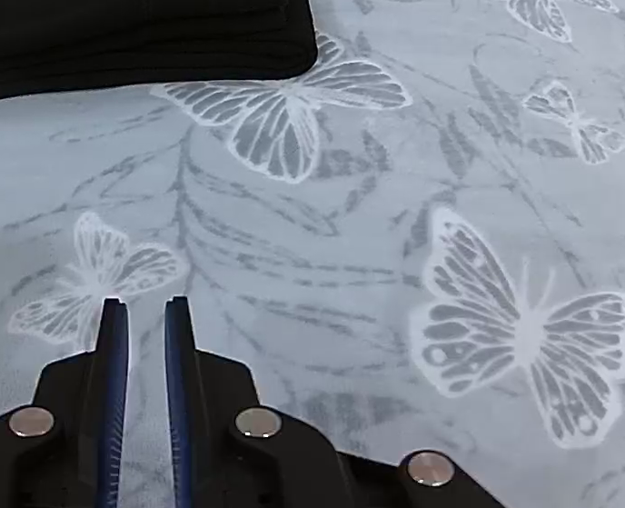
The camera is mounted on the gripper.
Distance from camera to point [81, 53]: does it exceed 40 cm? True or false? false
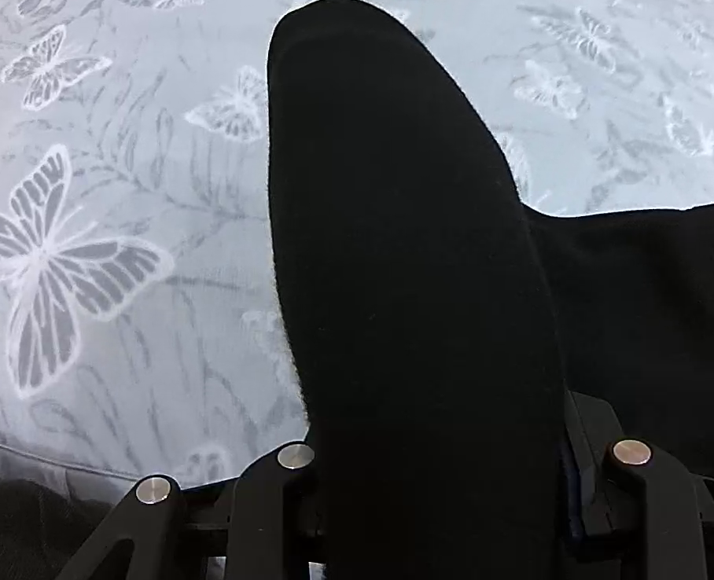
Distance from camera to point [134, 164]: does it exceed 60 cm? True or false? false
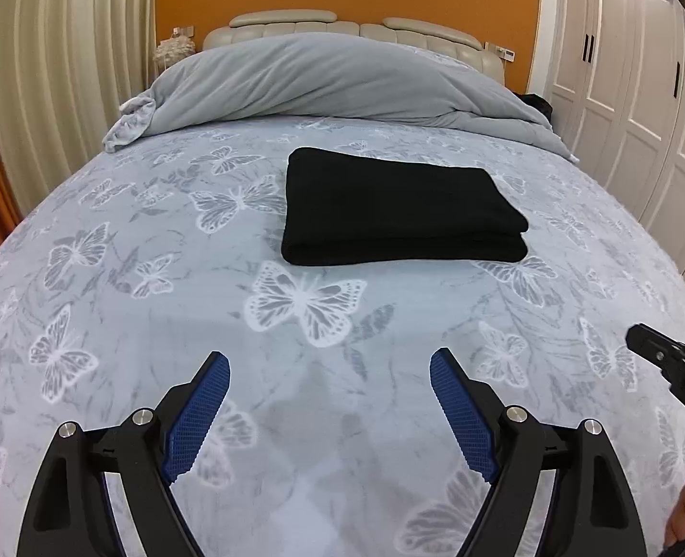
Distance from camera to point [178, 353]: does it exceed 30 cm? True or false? false
